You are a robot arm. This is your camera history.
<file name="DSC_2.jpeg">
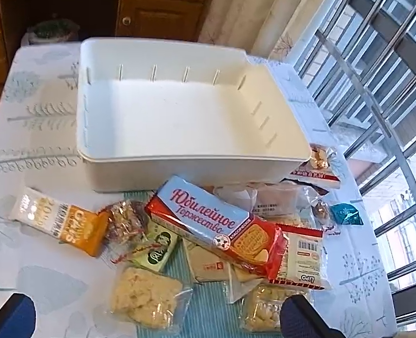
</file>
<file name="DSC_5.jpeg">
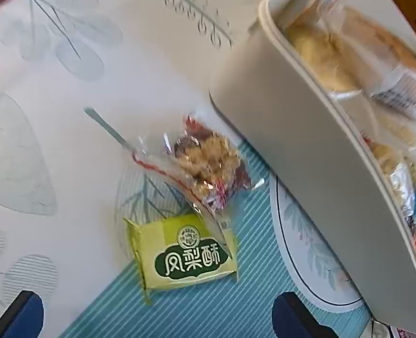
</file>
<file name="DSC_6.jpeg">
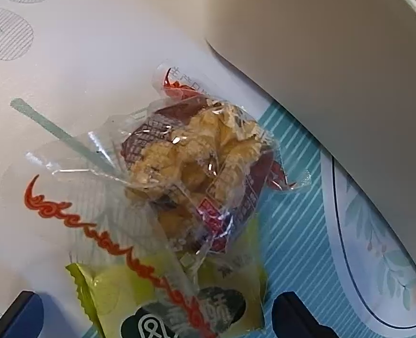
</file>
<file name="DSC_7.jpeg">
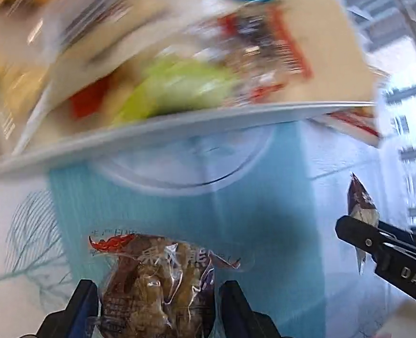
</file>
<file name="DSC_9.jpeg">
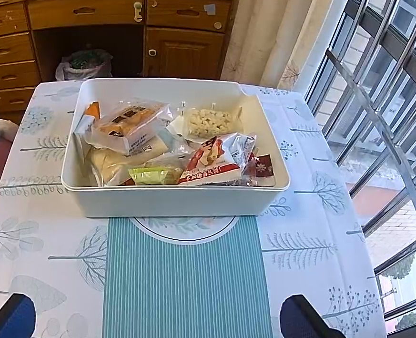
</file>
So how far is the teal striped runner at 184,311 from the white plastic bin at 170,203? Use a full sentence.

The 3D distance between the teal striped runner at 184,311 and the white plastic bin at 170,203 comes to 14.6 centimetres.

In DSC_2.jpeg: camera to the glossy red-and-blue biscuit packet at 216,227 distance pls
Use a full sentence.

The glossy red-and-blue biscuit packet at 216,227 sits 31.9 centimetres from the camera.

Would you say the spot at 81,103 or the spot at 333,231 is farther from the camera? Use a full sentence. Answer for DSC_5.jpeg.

Between the spot at 81,103 and the spot at 333,231, the object deeper in the scene is the spot at 333,231.

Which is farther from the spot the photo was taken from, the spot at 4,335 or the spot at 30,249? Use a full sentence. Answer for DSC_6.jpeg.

Between the spot at 4,335 and the spot at 30,249, the one lying at greater depth is the spot at 30,249.

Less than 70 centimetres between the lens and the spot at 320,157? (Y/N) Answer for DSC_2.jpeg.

Y

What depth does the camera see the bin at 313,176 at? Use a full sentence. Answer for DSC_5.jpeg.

Along the camera's viewing axis, the bin at 313,176 is 18.0 centimetres out.

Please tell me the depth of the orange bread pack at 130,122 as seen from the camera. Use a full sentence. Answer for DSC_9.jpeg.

From where the picture was taken, the orange bread pack at 130,122 is about 39.2 centimetres away.

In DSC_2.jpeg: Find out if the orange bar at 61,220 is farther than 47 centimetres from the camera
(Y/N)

N

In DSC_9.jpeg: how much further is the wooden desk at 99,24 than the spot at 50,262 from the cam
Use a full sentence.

From the camera, the wooden desk at 99,24 is more distant than the spot at 50,262 by 70.2 centimetres.

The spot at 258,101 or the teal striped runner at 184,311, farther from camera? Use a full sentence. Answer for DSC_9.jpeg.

Looking at the spot at 258,101 and the teal striped runner at 184,311, the one further back is the spot at 258,101.

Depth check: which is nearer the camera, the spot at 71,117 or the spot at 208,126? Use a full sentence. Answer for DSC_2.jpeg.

In the comparison between the spot at 71,117 and the spot at 208,126, the closer to the camera is the spot at 71,117.

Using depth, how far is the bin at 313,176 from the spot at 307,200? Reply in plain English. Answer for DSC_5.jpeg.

Straight-line distance, the bin at 313,176 to the spot at 307,200: 3.0 centimetres.

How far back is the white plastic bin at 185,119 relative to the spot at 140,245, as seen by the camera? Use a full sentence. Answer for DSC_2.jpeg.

The depth gap between the spot at 140,245 and the farther white plastic bin at 185,119 is 16.0 centimetres.

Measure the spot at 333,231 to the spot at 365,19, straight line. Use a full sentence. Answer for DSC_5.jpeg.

In the real scene, the spot at 333,231 and the spot at 365,19 are separated by 15.4 centimetres, point to point.

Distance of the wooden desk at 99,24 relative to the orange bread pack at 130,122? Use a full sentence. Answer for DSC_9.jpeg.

Measured point to point, the orange bread pack at 130,122 and the wooden desk at 99,24 are 91.3 centimetres apart.

